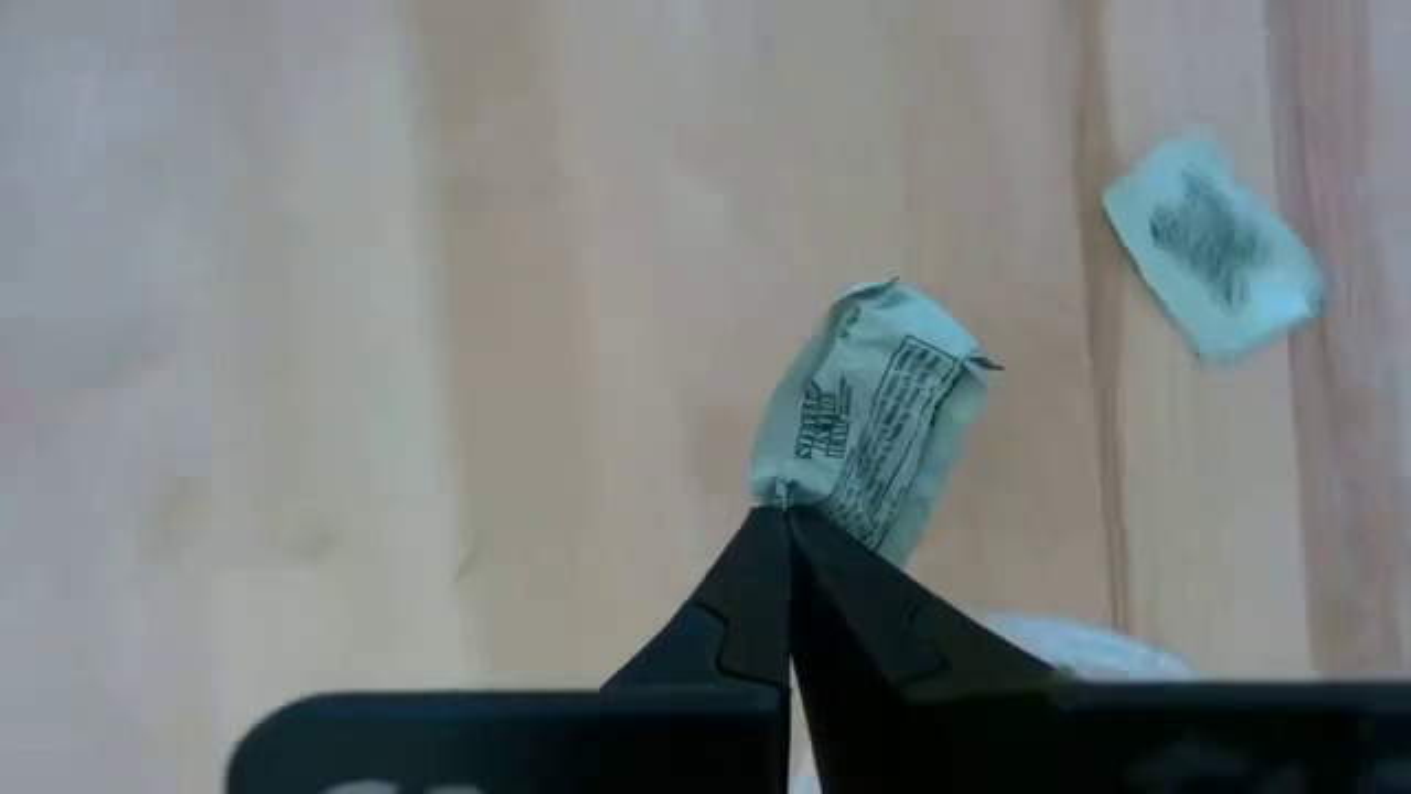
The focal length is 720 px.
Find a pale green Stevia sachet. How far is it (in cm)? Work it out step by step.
Location: (1226, 265)
Opposite edges: (1145, 158), (1276, 333)
Apparent size = √((1276 - 1145)² + (333 - 158)²) = 219 px
True size ≈ 5.6 cm
Distance from the camera = focal length × true size / apparent size = 720 × 5.6 / 219 = 18.4 cm
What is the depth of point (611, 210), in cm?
21.2
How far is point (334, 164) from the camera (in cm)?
22.8
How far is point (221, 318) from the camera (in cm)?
23.7
